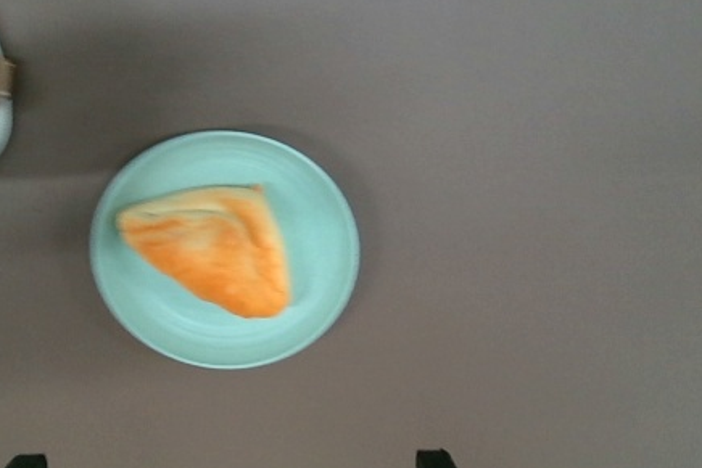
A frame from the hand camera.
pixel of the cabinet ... Cabinet not found.
pixel of the plate ... (134, 283)
